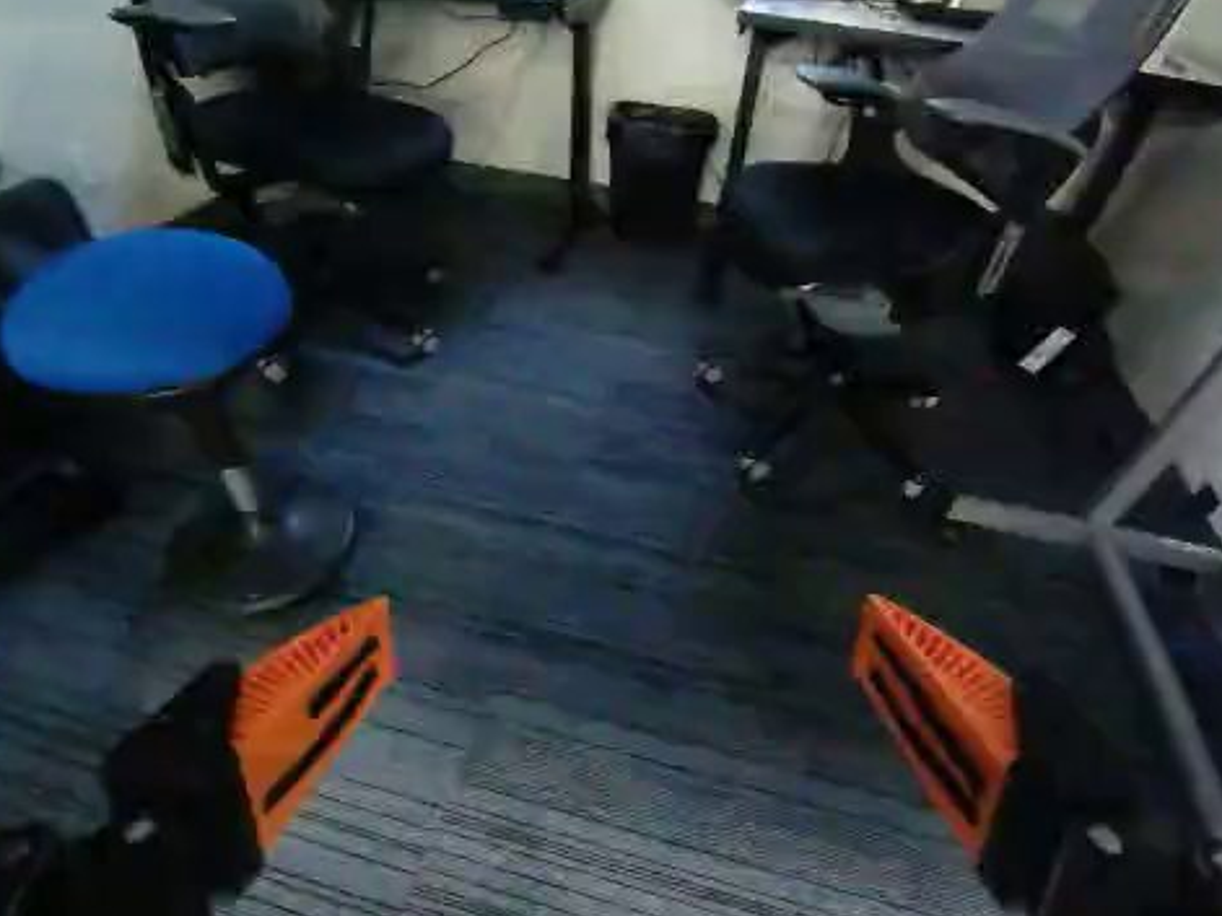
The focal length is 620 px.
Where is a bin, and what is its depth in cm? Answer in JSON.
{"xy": [660, 167], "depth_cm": 209.8}
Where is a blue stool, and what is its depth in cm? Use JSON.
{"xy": [149, 310], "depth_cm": 75.7}
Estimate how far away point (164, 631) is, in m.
1.040
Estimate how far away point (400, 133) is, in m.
1.386
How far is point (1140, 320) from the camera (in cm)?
166.0
